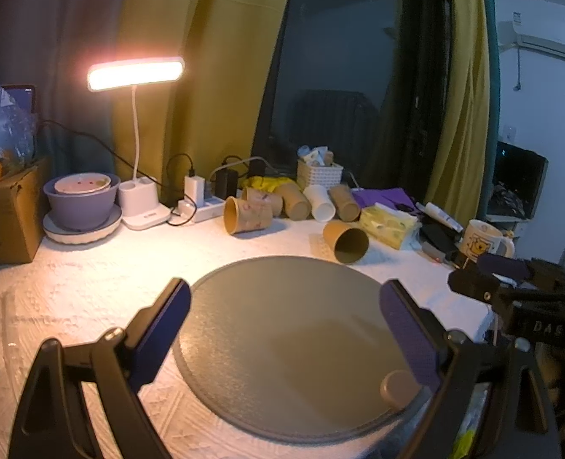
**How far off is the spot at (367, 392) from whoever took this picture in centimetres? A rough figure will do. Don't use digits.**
Twenty-one centimetres

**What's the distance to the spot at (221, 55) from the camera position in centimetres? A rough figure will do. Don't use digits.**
Forty-five centimetres

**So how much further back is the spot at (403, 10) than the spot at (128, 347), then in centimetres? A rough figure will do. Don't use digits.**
Eighty-one centimetres

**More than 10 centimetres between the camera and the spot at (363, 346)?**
Yes

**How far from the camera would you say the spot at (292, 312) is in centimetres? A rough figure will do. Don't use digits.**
Thirty-two centimetres

